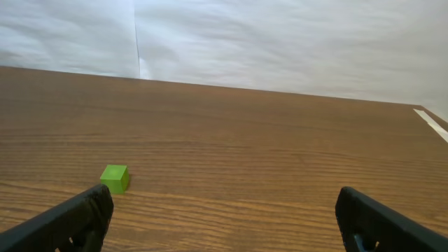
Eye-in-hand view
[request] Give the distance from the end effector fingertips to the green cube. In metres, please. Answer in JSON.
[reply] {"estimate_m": 0.245}
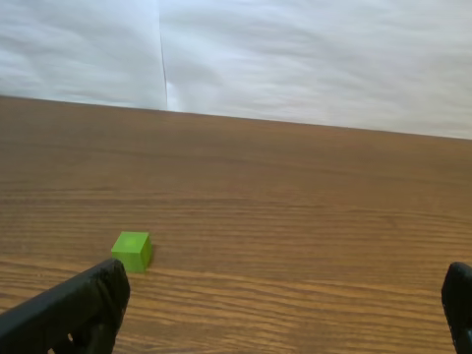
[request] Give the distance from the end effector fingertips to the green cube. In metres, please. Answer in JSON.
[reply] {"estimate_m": 0.245}
